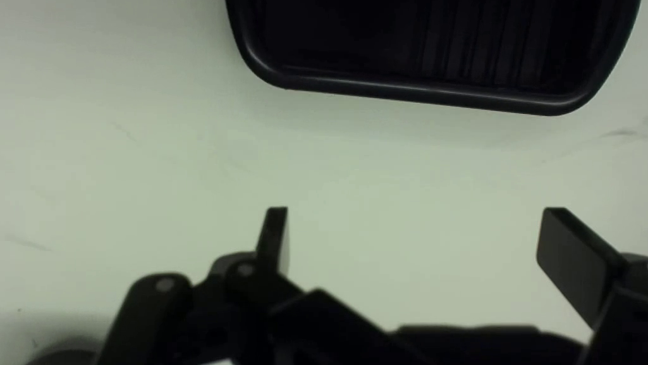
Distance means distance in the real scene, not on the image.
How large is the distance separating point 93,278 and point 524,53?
348 millimetres

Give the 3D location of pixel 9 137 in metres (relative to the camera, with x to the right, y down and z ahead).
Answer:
(-0.213, -0.030, 0.311)

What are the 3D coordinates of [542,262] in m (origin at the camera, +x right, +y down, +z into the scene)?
(0.074, 0.027, 0.160)

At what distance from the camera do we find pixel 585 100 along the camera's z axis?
1.037ft

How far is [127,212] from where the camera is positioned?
33.2 cm

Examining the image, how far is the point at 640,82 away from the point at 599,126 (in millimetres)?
41

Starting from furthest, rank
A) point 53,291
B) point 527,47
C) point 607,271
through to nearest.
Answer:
1. point 53,291
2. point 527,47
3. point 607,271

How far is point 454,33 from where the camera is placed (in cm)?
31.2

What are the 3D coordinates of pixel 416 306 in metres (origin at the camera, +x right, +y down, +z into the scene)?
(0.074, 0.098, 0.371)

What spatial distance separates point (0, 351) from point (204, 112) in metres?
0.239

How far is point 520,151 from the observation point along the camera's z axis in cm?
34.6

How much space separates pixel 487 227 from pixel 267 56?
0.210 metres

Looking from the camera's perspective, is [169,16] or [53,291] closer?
[169,16]

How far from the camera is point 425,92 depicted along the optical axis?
29.9cm

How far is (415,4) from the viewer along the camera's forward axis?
305 mm

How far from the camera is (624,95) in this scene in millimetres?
340

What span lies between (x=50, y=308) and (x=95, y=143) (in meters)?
0.130

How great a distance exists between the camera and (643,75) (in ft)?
1.105

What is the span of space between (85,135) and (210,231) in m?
0.108

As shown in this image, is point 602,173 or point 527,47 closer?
point 527,47

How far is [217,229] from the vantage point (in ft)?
1.118

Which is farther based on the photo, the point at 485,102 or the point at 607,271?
the point at 485,102

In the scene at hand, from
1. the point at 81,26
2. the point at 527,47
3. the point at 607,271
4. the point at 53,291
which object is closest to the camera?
the point at 607,271
